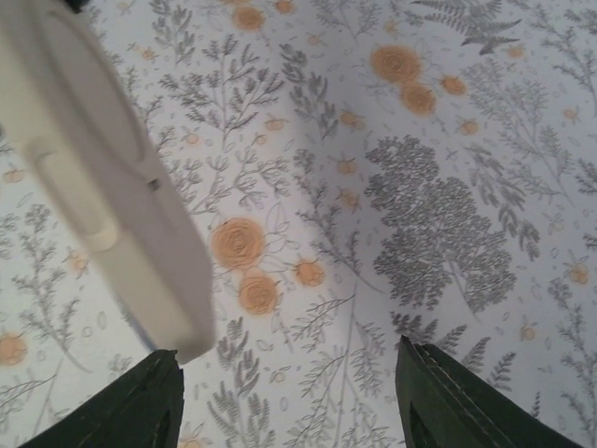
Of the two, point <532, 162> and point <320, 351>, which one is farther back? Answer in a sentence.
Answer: Between point <532, 162> and point <320, 351>, the object deeper in the scene is point <532, 162>.
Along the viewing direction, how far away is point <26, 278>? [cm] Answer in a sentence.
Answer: Point <26, 278> appears at a camera distance of 27.0 cm.
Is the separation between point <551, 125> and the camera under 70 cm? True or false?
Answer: True
